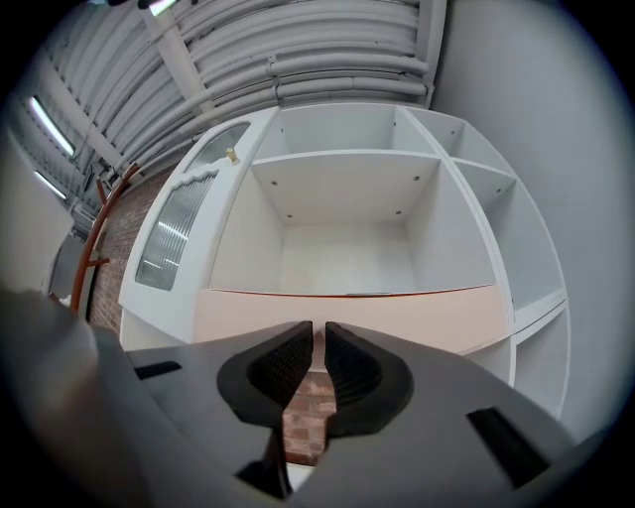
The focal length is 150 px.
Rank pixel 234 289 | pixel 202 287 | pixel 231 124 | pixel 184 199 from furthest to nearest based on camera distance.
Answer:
pixel 231 124 → pixel 184 199 → pixel 234 289 → pixel 202 287

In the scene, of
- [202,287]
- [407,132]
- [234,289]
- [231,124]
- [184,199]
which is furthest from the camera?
[231,124]

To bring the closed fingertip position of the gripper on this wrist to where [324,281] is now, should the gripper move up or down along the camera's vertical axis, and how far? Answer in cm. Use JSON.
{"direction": "down", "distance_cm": 3.7}

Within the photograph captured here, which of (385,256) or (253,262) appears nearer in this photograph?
(253,262)

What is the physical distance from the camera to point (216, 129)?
39.4 centimetres

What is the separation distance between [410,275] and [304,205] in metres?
0.352

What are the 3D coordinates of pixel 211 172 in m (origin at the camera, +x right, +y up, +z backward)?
(-0.229, 0.165, -0.261)

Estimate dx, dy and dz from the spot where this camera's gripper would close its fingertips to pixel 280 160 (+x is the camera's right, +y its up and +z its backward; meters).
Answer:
(-0.066, 0.224, -0.153)

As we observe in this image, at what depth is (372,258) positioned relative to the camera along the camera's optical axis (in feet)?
1.365

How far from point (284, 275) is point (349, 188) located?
294 millimetres

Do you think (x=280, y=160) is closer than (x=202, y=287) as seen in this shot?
No

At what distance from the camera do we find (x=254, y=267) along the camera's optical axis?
291mm

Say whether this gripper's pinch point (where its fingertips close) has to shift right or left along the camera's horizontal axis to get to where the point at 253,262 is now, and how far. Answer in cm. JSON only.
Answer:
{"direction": "left", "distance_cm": 12.5}

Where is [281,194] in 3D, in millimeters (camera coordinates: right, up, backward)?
(-91, 132, -350)

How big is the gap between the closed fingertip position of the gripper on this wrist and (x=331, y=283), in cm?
30.5

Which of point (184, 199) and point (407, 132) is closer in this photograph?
point (184, 199)

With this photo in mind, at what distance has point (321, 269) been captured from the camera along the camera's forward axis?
423 millimetres

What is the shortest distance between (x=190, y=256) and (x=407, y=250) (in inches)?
19.77

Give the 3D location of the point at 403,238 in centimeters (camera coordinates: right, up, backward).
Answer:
(25.9, 3.1, -42.2)

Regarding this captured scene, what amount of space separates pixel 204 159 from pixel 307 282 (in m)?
0.450

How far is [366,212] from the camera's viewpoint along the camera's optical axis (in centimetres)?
40.7

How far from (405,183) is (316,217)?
254 millimetres

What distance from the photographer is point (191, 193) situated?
25.0 centimetres

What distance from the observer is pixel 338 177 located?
297 millimetres

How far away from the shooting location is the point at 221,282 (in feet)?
0.639

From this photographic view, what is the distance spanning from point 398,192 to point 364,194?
8.3 cm

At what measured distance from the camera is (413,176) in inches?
10.80
